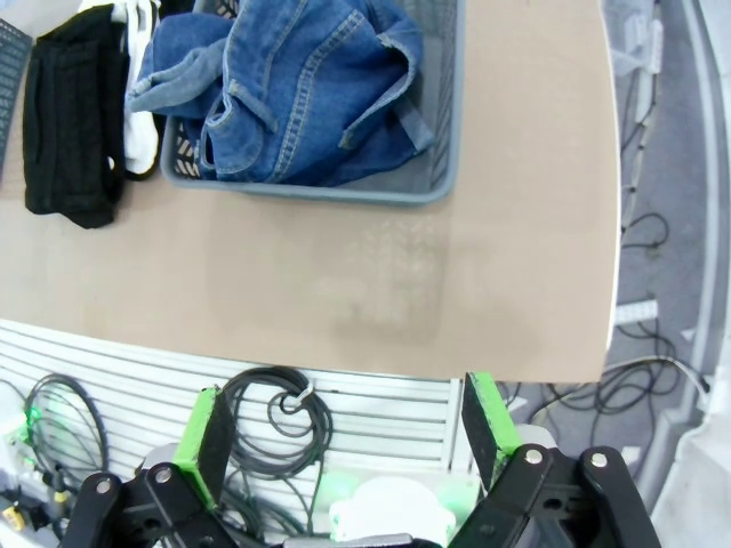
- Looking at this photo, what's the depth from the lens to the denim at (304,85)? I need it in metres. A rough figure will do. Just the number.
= 0.30
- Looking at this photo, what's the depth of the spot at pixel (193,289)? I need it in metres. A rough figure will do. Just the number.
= 0.43
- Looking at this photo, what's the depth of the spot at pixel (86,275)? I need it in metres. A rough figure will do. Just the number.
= 0.44
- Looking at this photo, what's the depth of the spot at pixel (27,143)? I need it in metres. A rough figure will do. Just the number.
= 0.36
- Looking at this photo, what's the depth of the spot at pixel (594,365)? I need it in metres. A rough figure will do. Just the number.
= 0.39
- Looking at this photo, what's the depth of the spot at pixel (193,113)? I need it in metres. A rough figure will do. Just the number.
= 0.27
